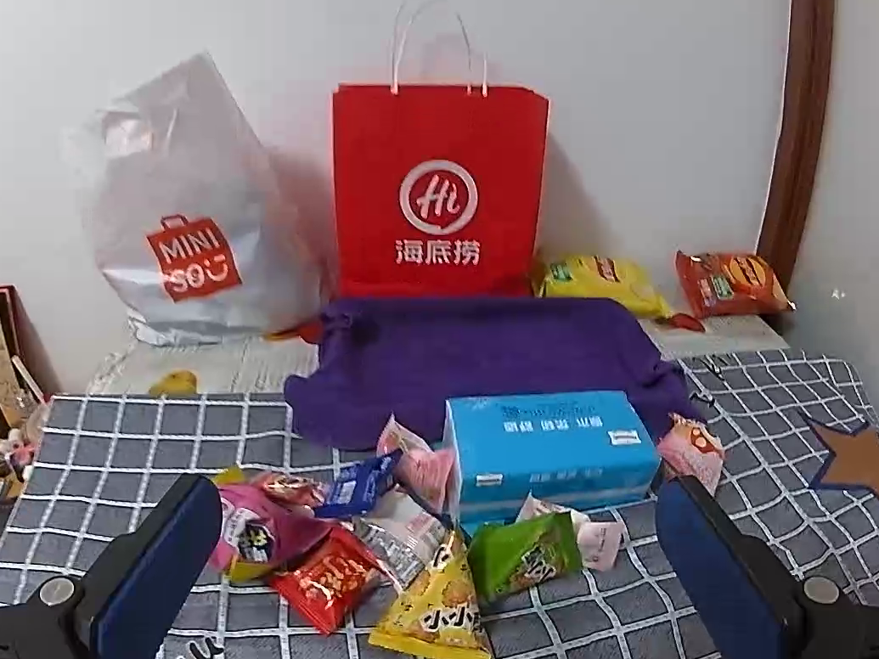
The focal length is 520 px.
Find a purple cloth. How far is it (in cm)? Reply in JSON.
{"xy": [389, 355], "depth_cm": 56.0}
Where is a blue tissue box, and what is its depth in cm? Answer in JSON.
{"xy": [583, 451], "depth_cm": 36.5}
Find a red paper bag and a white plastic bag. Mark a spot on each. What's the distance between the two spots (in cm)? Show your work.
Red paper bag: at (436, 167), depth ≈ 54.1 cm
White plastic bag: at (191, 225), depth ≈ 48.8 cm
Offset across the image ≈ 26.1 cm
Depth offset = 54.1 - 48.8 = 5.3 cm
Total distance = √(offset across the image² + depth offset²) = √(26.1² + 5.3²) = 26.6 cm
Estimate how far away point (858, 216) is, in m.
0.574
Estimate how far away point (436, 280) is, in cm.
60.9
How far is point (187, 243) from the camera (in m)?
0.504
